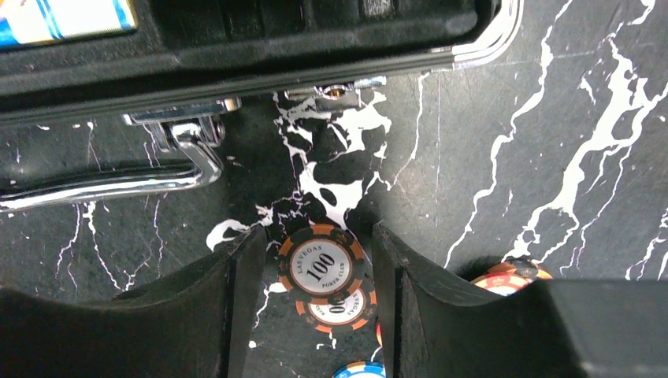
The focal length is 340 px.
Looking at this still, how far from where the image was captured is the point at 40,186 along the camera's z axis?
0.438 ft

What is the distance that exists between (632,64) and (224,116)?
6.10 inches

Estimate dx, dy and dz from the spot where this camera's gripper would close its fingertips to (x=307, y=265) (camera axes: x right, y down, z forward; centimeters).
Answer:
(-0.4, 1.5, 0.4)

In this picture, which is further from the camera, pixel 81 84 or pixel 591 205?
pixel 591 205

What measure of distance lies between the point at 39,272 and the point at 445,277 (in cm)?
18.1

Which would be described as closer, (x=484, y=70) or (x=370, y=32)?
(x=370, y=32)

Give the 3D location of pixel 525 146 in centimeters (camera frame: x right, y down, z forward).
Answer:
(7.8, -1.9, 13.9)

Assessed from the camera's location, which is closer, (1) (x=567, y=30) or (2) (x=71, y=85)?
(2) (x=71, y=85)

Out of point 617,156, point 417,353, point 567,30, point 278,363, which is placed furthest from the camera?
point 278,363

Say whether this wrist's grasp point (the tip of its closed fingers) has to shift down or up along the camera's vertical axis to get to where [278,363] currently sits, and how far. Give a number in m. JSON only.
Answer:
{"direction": "down", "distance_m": 0.076}

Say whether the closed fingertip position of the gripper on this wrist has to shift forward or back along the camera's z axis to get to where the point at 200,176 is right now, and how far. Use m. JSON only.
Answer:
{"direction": "back", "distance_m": 0.020}

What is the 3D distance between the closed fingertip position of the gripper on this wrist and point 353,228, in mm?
16

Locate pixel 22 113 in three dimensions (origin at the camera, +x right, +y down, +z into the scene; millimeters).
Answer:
(-87, -22, 94)

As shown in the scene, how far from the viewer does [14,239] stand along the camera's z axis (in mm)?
150

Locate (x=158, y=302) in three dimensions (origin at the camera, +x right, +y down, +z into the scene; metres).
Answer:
(-0.034, 0.021, 0.065)

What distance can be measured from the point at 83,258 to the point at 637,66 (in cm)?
24.3

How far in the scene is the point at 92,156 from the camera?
0.445ft

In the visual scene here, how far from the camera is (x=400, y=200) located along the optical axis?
14.7 cm

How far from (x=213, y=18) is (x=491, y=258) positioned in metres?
0.15

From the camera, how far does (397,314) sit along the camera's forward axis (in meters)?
0.08

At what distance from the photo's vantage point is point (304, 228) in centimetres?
14.9

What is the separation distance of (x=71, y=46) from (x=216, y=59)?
0.04m

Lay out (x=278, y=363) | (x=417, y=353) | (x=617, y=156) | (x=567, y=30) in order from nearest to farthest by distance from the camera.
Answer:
(x=417, y=353), (x=567, y=30), (x=617, y=156), (x=278, y=363)

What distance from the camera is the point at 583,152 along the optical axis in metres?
0.14

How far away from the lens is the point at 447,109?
0.13m

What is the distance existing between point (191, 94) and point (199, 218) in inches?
2.75

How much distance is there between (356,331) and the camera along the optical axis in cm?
17.7
